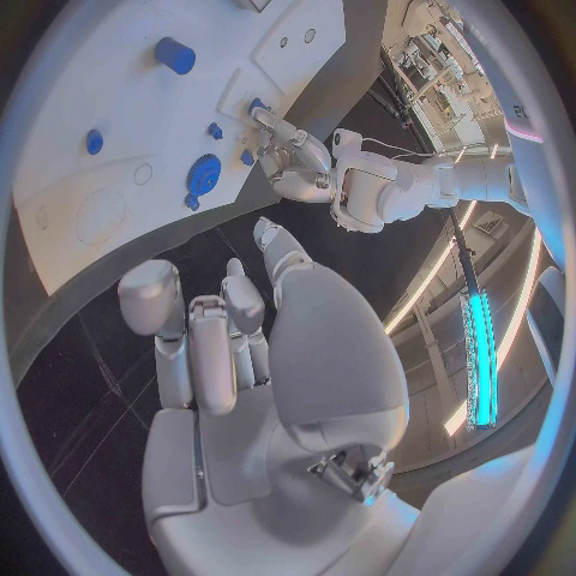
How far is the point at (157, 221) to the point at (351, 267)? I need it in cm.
108.3
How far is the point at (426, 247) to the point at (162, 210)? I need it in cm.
161.0
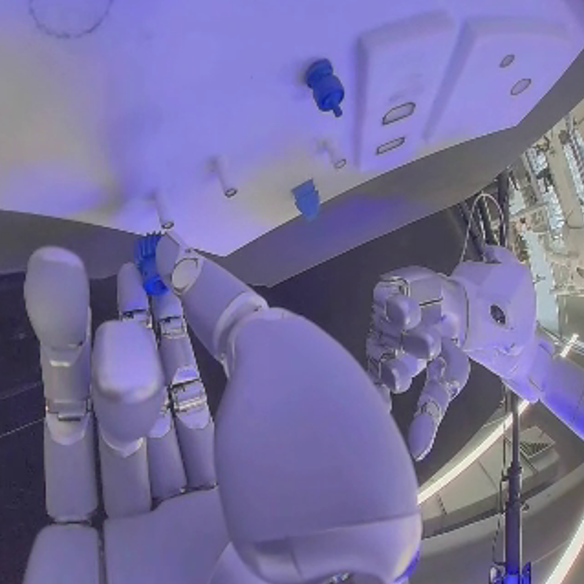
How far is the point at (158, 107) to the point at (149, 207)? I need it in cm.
7.2
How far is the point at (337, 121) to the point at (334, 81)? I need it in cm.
5.1
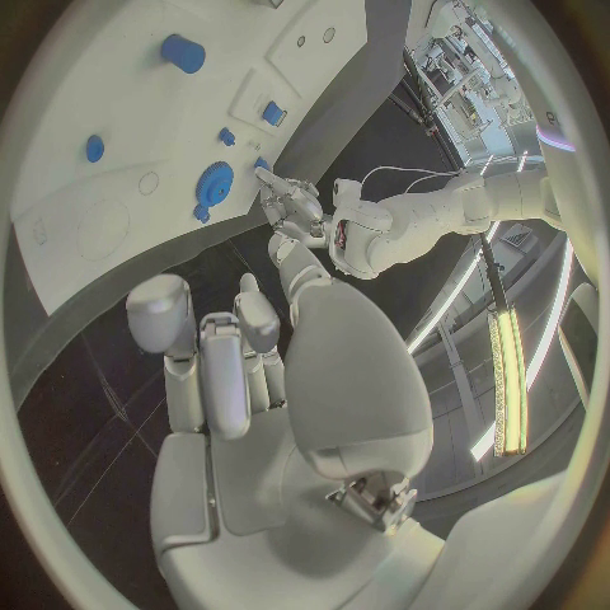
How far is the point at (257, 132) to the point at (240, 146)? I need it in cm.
3.2
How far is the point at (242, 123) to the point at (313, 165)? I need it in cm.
39.2
